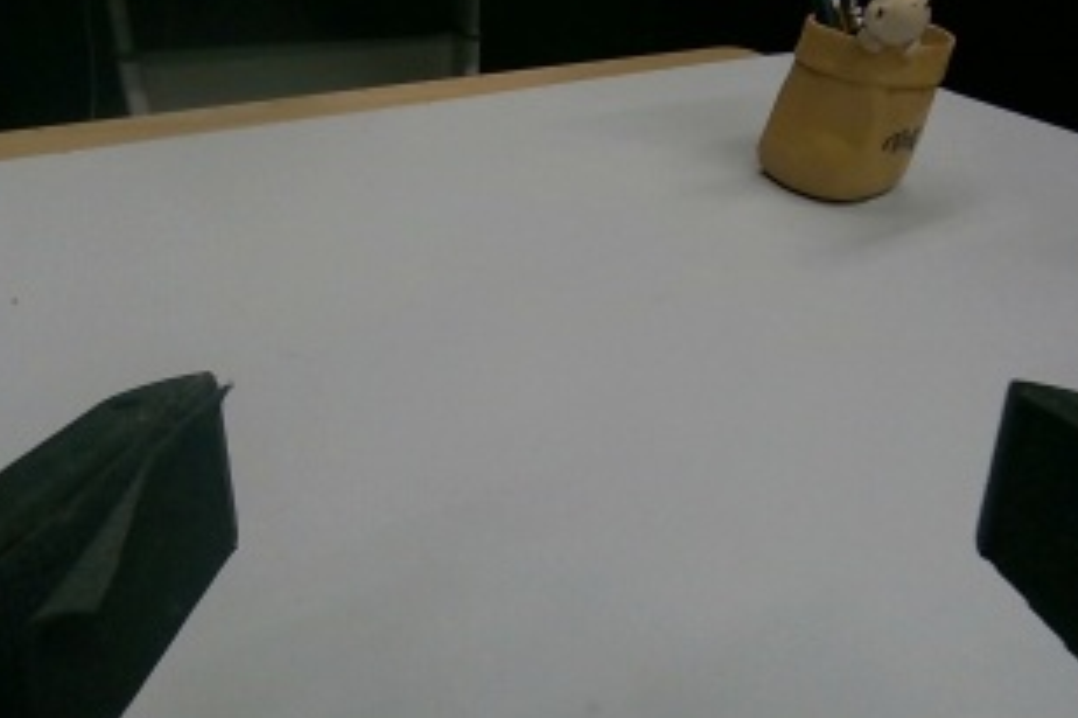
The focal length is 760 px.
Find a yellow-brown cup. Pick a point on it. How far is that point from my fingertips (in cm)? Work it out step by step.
Where the fingertips would meet: at (594, 415), depth ≈ 11.4 cm
Yellow-brown cup: at (855, 96), depth ≈ 36.1 cm
Ahead = object depth - fingertip depth = 36.1 - 11.4 = 24.7 cm
Right of the fingertips ≈ 14.6 cm
Down from the fingertips ≈ -13.6 cm
Distance = √(ahead² + right² + down²) = √(24.7² + 14.6² + (-13.6)²) = 31.8 cm
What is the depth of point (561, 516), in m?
0.208
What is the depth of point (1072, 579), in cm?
7.7
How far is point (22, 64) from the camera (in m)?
1.436
